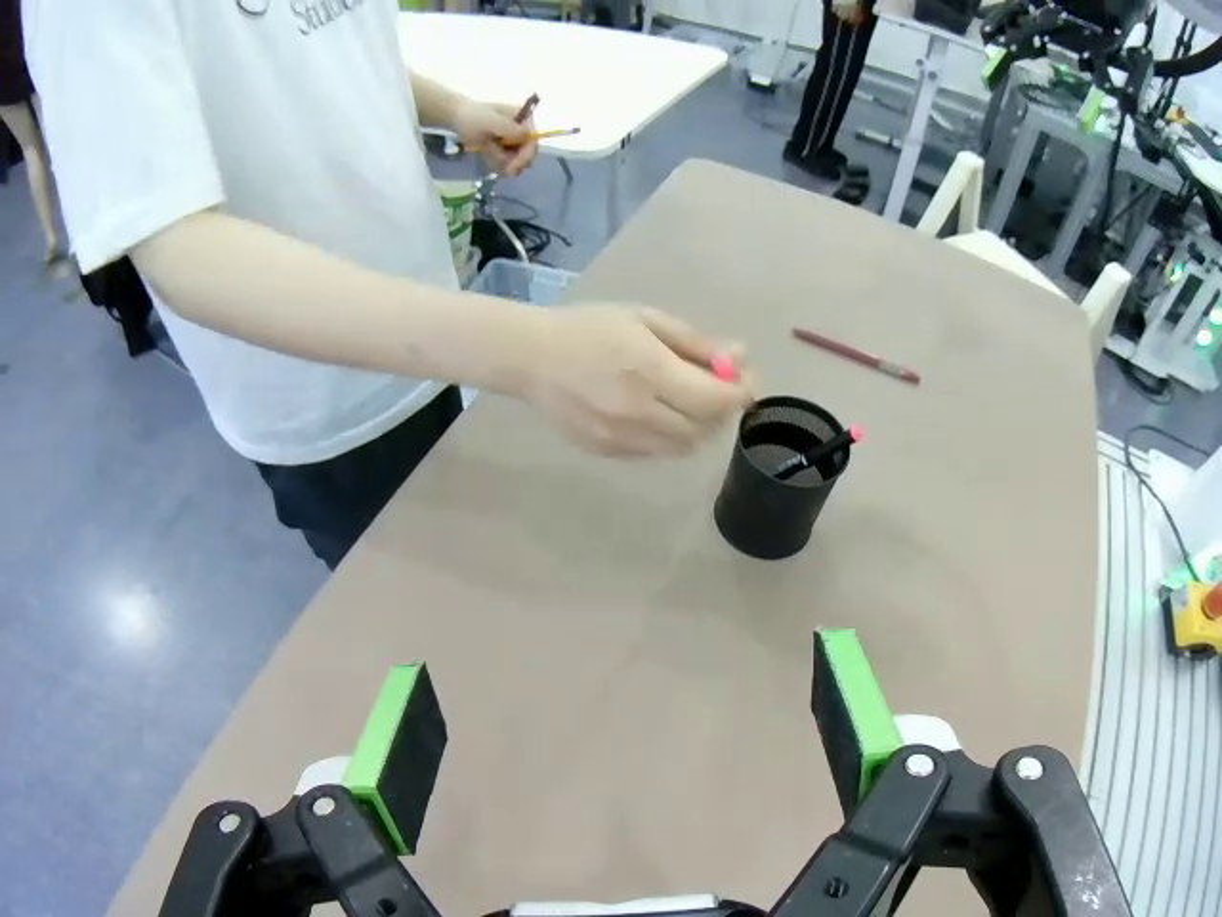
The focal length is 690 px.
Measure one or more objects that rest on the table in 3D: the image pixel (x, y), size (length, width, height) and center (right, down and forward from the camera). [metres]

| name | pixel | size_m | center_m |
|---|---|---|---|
| black mesh pen holder | [760, 514] | [0.092, 0.083, 0.097] | [0.128, 0.018, 0.520] |

